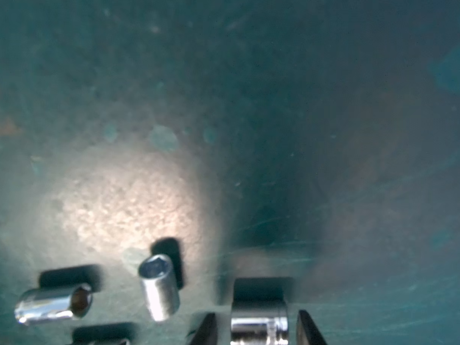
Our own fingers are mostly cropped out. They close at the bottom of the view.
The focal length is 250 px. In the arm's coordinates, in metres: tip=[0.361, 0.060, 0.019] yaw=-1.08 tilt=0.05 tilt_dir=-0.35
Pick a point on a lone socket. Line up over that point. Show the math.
Lone socket: at (259, 328)
Spot straight below the gripper: (263, 340)
Offset right in the picture ≈ -0.002 m
Offset up in the picture ≈ 0.008 m
Picture right, in the arm's axes = (cos(yaw), sin(yaw)) = (cos(-1.08), sin(-1.08)) = (0.471, -0.882)
Picture up, in the arm's axes = (-sin(yaw), cos(yaw)) = (0.882, 0.471)
Move = offset right · picture right + offset up · picture up = -0.002 · (0.471, -0.882) + 0.008 · (0.882, 0.471) = (0.006, 0.006) m
Goal = tip + move = (0.361, 0.060) + (0.006, 0.006) = (0.367, 0.066) m
Distance to move = √(0.006² + 0.006²) = 0.008 m
Lined up to begin with (within 0.02 m)? 0.008 < 0.02, so yes
